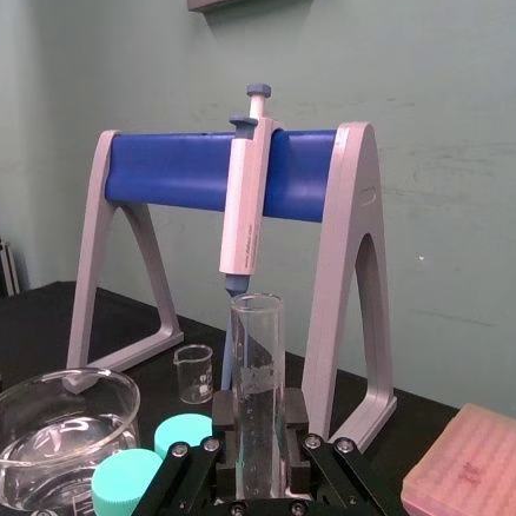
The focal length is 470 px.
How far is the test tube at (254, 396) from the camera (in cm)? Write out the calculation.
True size ~ 1.6 cm
Opposite edges: (235, 397), (283, 396)
Size in the image = sqrt((283 - 235)**2 + (397 - 396)**2) = 48 px
Distance = focal length * true size / size in the image = 470 * 1.6 / 48 = 15.7 cm
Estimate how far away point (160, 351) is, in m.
0.588
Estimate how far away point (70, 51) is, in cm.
120.2
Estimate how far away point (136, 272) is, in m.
1.238
